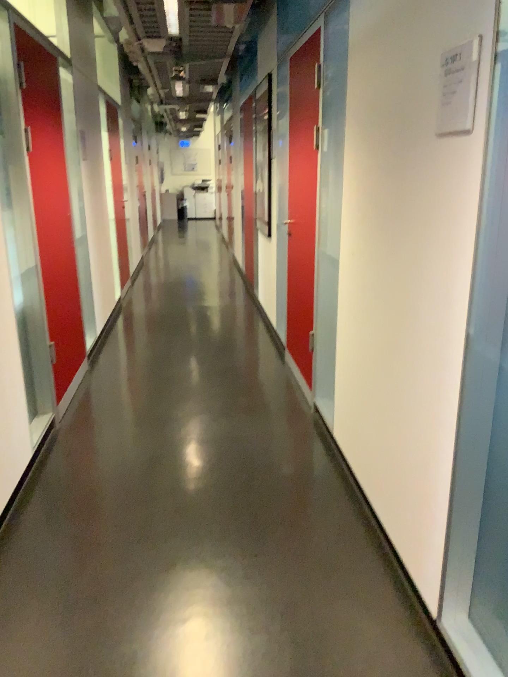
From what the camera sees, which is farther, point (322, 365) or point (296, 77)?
point (296, 77)

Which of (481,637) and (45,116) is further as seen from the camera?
(45,116)

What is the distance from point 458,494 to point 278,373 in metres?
2.43

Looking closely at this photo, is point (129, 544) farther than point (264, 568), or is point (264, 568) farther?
point (129, 544)

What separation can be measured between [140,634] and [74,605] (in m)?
0.28

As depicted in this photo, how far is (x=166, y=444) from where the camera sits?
2.98m

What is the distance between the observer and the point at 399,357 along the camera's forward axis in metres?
1.97

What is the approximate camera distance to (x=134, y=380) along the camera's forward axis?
3887mm

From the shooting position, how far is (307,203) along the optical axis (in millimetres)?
3715

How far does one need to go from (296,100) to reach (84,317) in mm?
2079

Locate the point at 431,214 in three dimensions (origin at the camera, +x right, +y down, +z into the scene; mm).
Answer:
(525, -344, 1661)

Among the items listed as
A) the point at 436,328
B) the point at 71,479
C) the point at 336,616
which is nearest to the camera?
the point at 436,328

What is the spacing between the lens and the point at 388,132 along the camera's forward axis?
1987 millimetres

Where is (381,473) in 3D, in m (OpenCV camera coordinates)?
(0.51, 0.56, 2.24)

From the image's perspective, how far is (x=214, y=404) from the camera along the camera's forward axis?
3477 mm

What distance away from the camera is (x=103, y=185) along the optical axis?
4.89 metres

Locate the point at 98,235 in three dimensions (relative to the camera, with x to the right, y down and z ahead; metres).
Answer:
(-1.28, -0.79, 4.68)

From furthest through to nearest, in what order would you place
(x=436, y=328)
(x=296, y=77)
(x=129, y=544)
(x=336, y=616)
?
1. (x=296, y=77)
2. (x=129, y=544)
3. (x=336, y=616)
4. (x=436, y=328)

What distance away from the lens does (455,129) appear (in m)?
1.48

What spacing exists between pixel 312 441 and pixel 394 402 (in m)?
1.01

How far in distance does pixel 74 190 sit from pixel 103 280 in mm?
1146

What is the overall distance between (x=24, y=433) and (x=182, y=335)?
2.48 metres

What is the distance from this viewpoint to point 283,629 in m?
1.77
